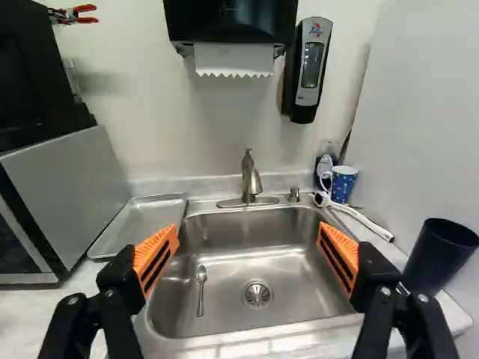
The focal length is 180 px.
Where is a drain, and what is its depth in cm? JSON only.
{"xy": [257, 296], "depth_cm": 61.9}
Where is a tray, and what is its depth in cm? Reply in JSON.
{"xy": [142, 224], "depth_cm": 65.1}
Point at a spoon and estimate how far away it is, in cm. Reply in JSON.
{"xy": [200, 275], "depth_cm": 66.0}
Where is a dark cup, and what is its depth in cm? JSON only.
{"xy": [438, 258], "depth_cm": 33.2}
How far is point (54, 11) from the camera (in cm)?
40.4
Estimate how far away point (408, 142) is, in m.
0.477
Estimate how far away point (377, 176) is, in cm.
58.6
